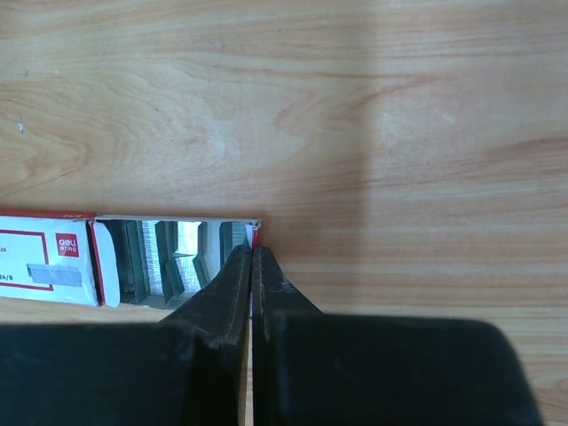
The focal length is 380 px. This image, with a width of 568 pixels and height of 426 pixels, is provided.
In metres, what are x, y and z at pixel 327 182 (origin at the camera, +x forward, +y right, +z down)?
(0.140, 0.016, -0.011)

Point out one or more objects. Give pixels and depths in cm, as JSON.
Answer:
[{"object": "staple box", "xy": [25, 258], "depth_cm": 15.4}, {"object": "worktop", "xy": [411, 133], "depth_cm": 13.2}]

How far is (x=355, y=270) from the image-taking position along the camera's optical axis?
149 millimetres

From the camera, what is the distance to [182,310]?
0.08 metres

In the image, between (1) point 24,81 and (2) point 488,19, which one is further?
(1) point 24,81

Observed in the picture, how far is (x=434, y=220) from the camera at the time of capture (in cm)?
14.0

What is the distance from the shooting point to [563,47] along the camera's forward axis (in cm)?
12.0

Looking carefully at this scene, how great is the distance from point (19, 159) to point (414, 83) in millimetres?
158

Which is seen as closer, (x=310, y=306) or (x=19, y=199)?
(x=310, y=306)

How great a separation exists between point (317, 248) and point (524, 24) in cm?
9.6

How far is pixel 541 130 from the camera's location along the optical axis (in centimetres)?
12.8

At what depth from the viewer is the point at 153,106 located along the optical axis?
14.0 centimetres

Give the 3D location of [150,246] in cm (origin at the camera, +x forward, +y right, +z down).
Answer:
(14.8, -5.3, 1.3)

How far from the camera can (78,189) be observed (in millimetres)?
153

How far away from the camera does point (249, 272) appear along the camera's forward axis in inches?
4.46

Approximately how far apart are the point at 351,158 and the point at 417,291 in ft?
0.19

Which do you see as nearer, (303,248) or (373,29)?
(373,29)

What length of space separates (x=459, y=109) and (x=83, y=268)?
0.501ft
